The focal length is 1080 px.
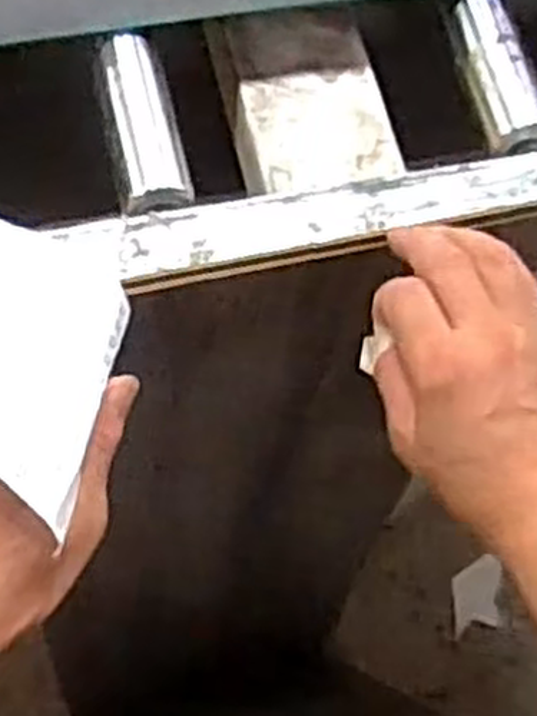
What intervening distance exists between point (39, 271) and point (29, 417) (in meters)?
0.082

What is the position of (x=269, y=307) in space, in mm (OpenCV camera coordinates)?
(0, -25, 530)

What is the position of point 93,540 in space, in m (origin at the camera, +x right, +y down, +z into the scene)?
(-0.068, 0.070, 0.413)

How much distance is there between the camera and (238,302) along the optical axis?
0.519 m

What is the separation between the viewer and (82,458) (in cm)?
40.2

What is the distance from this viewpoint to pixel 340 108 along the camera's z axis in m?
0.611

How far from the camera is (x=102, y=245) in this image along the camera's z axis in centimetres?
51.6

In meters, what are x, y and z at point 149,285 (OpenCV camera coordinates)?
(-0.053, -0.032, 0.475)

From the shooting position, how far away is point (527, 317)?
449mm

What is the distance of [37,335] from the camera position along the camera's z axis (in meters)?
0.420

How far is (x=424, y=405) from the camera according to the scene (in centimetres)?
43.4

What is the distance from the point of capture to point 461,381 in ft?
1.408

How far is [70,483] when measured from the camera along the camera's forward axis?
0.392 metres
